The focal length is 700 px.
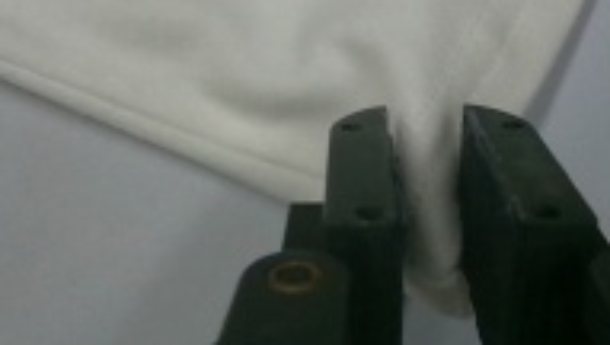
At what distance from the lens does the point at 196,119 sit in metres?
0.132

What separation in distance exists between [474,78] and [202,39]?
5.3cm

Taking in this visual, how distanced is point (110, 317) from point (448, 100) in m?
0.069

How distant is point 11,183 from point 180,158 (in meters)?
0.030

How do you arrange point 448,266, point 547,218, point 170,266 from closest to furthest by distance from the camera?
point 547,218 → point 448,266 → point 170,266

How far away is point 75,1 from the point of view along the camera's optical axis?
0.137 metres

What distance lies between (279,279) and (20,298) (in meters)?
0.071

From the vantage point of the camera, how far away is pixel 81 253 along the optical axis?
12.7cm

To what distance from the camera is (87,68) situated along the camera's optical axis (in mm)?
134

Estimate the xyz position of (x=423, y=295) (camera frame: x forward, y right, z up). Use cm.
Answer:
(10.2, 1.7, -1.8)

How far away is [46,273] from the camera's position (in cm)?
12.7

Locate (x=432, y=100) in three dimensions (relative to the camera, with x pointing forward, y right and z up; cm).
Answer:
(11.2, 2.1, 1.2)

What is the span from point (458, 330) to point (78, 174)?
0.074 m

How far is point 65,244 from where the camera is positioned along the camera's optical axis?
0.420ft

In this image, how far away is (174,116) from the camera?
13.2 cm

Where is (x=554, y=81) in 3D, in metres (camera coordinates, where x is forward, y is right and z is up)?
(0.127, 0.047, 0.017)

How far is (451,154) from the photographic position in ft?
0.355

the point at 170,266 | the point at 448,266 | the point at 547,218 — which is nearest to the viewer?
the point at 547,218

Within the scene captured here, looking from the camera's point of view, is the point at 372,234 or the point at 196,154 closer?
the point at 372,234

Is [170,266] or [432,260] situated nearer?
[432,260]

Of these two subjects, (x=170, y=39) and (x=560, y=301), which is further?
(x=170, y=39)

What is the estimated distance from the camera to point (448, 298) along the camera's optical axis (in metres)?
0.100

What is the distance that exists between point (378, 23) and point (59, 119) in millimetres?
62
